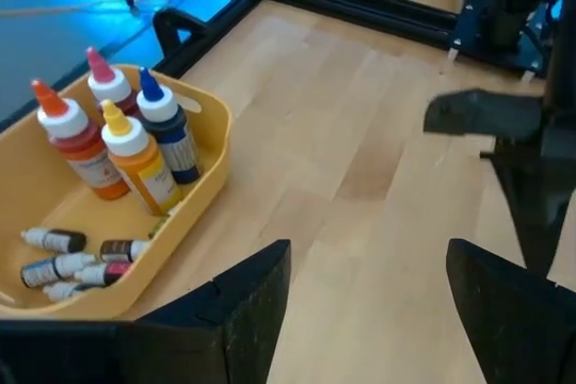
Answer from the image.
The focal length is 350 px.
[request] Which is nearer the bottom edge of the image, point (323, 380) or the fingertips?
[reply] Point (323, 380) is nearer the bottom of the image than the fingertips.
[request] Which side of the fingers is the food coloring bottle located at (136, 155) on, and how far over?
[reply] From here, 6 inches left.
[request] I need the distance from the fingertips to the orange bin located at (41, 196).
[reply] Around 12 inches to the orange bin located at (41, 196).
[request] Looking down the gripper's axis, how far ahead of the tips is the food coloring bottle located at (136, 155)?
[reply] About 6 inches, forward only.
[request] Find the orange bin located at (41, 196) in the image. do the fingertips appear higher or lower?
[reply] In the image, the fingertips appear lower than the orange bin located at (41, 196).
